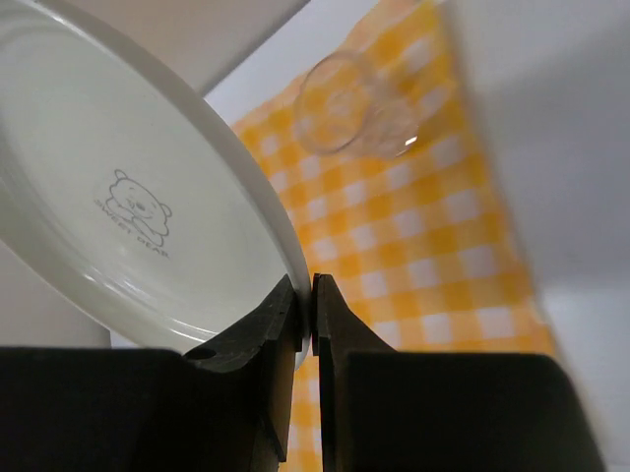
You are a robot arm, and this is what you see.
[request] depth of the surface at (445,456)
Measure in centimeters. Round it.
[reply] Depth: 3 cm.
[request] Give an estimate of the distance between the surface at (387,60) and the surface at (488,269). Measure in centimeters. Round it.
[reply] Just about 22 cm.
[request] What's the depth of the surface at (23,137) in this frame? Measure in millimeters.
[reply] Around 170 mm.
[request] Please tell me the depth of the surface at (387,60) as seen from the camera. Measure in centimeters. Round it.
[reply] I'd say 38 cm.
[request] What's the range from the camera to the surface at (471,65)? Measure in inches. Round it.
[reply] The camera is 13 in from the surface at (471,65).
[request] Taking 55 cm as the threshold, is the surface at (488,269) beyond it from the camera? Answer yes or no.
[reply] No.
